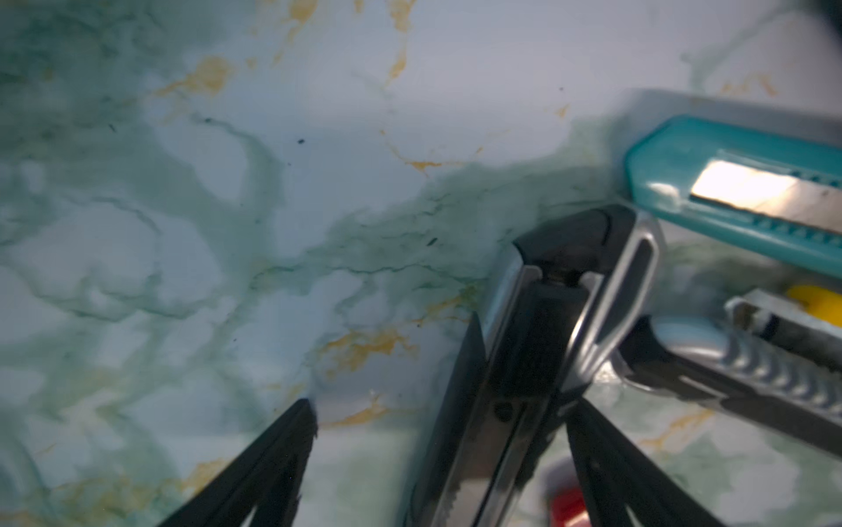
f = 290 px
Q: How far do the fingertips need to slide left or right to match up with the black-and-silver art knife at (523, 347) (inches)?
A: 0.9in right
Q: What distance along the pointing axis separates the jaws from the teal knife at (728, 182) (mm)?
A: 11mm
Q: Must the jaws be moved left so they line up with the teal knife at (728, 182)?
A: no
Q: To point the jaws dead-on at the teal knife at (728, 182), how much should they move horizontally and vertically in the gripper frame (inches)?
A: 2.9in right / 2.7in up
